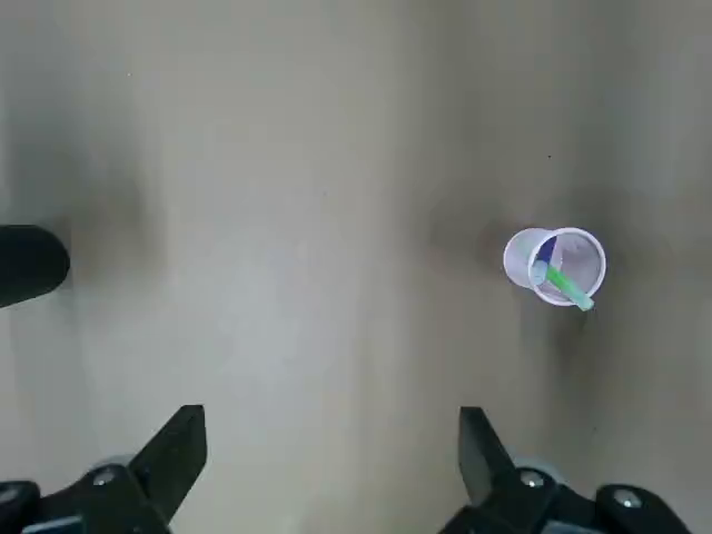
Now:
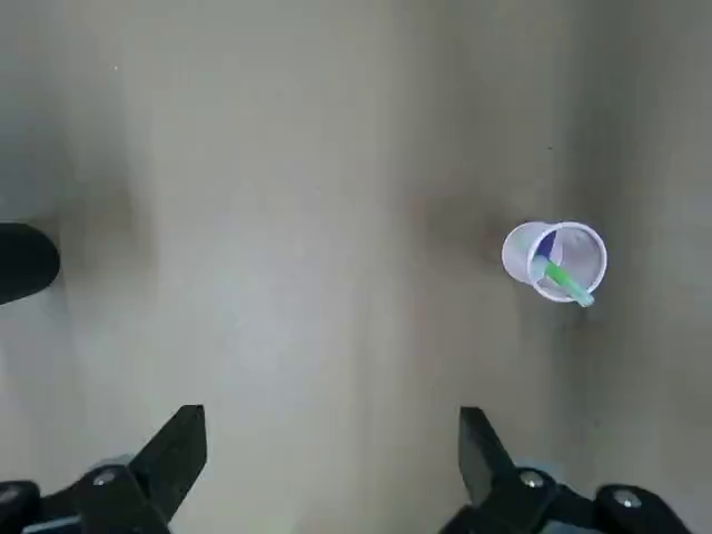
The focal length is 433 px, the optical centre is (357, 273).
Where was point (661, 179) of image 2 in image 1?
[658, 187]
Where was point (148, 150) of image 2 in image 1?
[157, 154]
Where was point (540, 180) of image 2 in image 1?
[540, 187]
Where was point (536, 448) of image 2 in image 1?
[535, 450]
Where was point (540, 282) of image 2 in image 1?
[540, 286]
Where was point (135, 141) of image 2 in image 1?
[144, 145]
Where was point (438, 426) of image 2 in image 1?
[439, 428]
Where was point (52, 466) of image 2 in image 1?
[54, 465]
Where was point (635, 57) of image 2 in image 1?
[633, 68]
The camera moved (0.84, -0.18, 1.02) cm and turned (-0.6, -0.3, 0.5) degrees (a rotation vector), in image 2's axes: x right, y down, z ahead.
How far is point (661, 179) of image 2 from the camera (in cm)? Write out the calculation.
In image 1: (658, 187)
Lens distortion: small
Corrected for the turn = (658, 187) rotated by (0.6, 0.3, -0.5) degrees = (661, 179)
Parallax in x = 661 - 661 = 0 px, too small to triangulate
Depth by eye: about 56.2 cm
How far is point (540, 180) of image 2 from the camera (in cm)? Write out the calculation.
In image 1: (540, 187)
Lens distortion: small
Corrected for the turn = (540, 187) rotated by (0.6, 0.3, -0.5) degrees = (542, 180)
Parallax in x = 542 - 540 = 2 px, too small to triangulate
Depth by eye: about 56.0 cm
